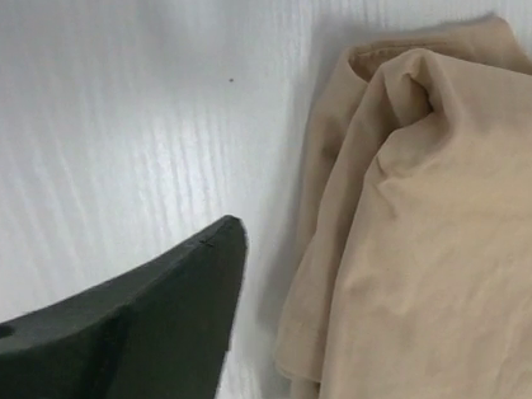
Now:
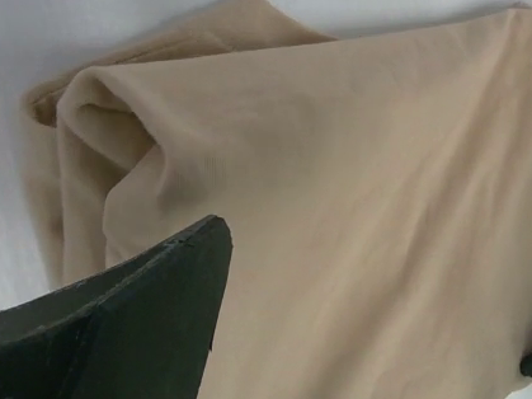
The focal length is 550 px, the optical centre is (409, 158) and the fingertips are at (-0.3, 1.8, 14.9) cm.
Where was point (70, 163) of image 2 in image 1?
[367, 109]
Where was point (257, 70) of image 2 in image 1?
[514, 87]
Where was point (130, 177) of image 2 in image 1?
[402, 132]
